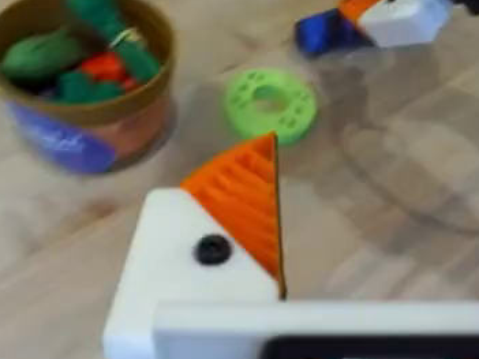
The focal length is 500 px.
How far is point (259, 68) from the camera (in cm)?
49.3
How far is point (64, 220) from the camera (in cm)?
38.4
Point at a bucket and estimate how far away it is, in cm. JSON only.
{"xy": [92, 137], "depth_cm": 36.3}
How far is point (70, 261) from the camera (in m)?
0.37
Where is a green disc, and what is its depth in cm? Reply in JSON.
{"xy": [270, 104], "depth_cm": 48.9}
